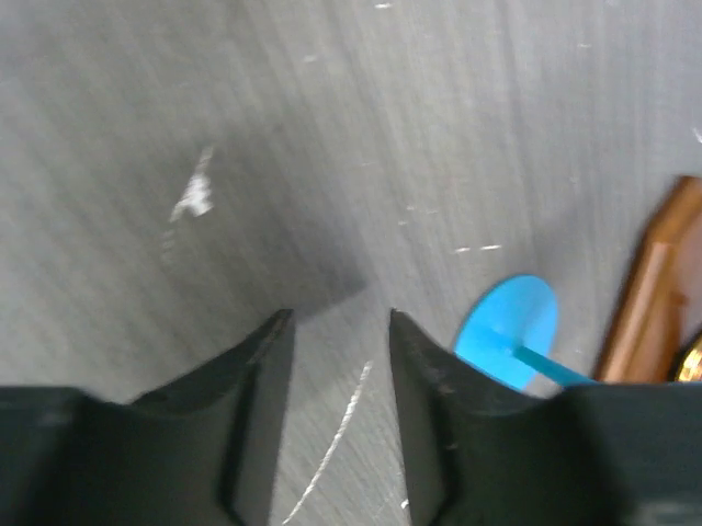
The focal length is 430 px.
how far the surface at <304, 22> from the surface at <365, 298>
1. 0.056 meters 2. 0.032 meters 3. 0.164 meters 4. 0.095 meters
4
how far the surface at <405, 272> from the surface at <279, 493>
1. 0.043 meters 2. 0.105 meters 3. 0.067 meters
2
how far the surface at <92, 116> from the surface at <177, 199>
1. 0.048 meters 2. 0.028 meters
2
So how far away from us is the surface at <405, 272> in this picture?
1. 0.106 meters 2. 0.065 meters 3. 0.172 meters 4. 0.040 meters
3
Is the gap between the camera and the surface at <92, 116> smaller than 0.07 meters?
1. Yes 2. No
2
Depth to the surface at <177, 199>, please.
1. 0.183 meters 2. 0.121 meters 3. 0.054 meters 4. 0.081 meters
2
